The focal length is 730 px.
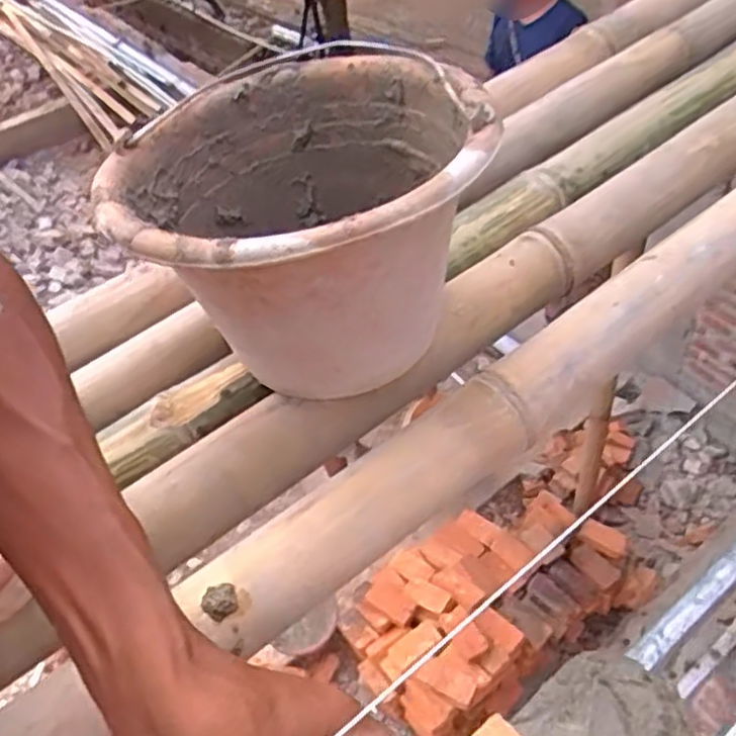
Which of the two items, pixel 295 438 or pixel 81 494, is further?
pixel 295 438

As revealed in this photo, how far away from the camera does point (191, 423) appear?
533 mm

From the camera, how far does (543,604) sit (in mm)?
2206

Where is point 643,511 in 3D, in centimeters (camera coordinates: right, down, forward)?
(101.1, 52.5, 269.6)

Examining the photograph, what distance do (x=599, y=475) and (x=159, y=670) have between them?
2547mm

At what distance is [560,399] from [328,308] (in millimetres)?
190

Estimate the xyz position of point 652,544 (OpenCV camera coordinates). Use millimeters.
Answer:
(1009, 625, 2603)

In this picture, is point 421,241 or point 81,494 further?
point 421,241

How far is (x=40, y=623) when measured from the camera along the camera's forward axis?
1.454 feet

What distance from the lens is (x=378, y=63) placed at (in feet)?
1.721

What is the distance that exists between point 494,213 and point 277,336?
280mm

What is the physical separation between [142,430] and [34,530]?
0.221m

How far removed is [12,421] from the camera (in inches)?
12.26

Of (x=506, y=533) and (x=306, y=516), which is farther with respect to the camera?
(x=506, y=533)

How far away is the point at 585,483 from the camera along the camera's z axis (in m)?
2.664

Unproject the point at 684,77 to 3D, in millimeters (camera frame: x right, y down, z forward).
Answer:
(332, -304, 769)

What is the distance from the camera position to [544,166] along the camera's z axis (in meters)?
0.684

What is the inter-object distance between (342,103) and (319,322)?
0.199 m

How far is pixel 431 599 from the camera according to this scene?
2206mm

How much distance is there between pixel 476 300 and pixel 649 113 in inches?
12.84

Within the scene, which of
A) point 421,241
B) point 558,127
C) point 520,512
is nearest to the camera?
point 421,241

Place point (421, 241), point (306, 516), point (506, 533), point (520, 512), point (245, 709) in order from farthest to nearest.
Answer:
point (520, 512) → point (506, 533) → point (306, 516) → point (421, 241) → point (245, 709)

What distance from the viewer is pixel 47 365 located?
1.081 feet
